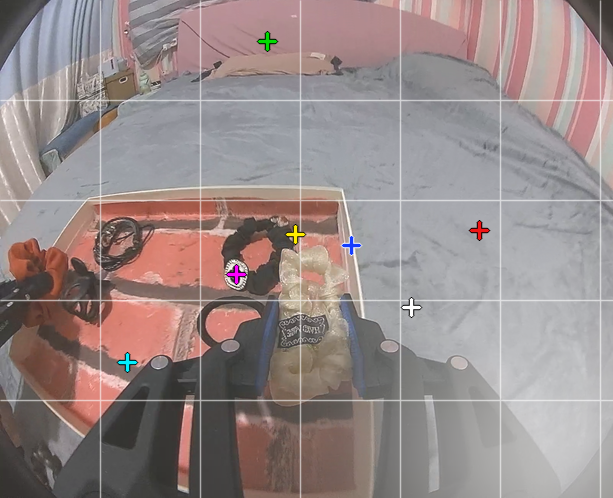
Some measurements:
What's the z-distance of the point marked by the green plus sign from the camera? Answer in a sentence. The point marked by the green plus sign appears at a camera distance of 105.0 centimetres.
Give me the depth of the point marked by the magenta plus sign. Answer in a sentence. From the look of it, the point marked by the magenta plus sign is 17.4 centimetres from the camera.
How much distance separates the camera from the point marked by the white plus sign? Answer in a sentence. From where the picture was taken, the point marked by the white plus sign is about 17.3 centimetres away.
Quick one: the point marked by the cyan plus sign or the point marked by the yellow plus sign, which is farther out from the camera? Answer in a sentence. For the point marked by the yellow plus sign versus the point marked by the cyan plus sign, the deeper object is the point marked by the yellow plus sign.
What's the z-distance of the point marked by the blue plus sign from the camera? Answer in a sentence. In camera coordinates, the point marked by the blue plus sign has a depth of 17.2 centimetres.
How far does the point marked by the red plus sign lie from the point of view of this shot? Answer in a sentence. From the look of it, the point marked by the red plus sign is 23.5 centimetres from the camera.
